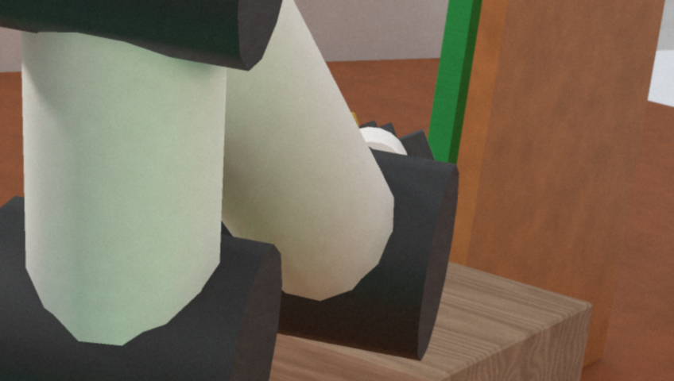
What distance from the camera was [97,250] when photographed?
1072 mm

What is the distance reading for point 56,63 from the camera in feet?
3.362

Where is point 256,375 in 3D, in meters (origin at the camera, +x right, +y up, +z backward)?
(-0.035, -0.080, -1.161)

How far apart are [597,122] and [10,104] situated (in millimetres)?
1499

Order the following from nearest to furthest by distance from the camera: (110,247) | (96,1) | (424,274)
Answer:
(96,1) → (110,247) → (424,274)

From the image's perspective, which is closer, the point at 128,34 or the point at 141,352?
the point at 128,34

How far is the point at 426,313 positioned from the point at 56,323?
349 mm

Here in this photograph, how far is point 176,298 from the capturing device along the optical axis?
1.096 m

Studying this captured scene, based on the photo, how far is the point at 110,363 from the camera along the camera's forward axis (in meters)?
1.102

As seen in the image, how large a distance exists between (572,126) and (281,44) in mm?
2403

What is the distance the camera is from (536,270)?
350.9cm

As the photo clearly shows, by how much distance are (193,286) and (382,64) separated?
440.9 cm

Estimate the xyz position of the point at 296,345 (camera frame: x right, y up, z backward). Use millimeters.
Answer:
(-43, -167, -2881)

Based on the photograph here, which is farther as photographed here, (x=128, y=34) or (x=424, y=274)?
(x=424, y=274)

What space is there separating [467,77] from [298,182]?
228.4cm

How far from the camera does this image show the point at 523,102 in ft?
10.941

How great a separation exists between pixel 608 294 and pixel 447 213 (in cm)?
236.3

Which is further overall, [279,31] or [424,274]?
[424,274]

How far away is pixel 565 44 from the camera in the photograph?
3407 mm

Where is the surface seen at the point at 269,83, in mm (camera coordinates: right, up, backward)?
(-28, 45, -1123)

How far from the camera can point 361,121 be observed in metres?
4.990

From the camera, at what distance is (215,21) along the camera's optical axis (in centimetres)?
97.7

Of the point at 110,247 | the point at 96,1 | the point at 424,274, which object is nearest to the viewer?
the point at 96,1
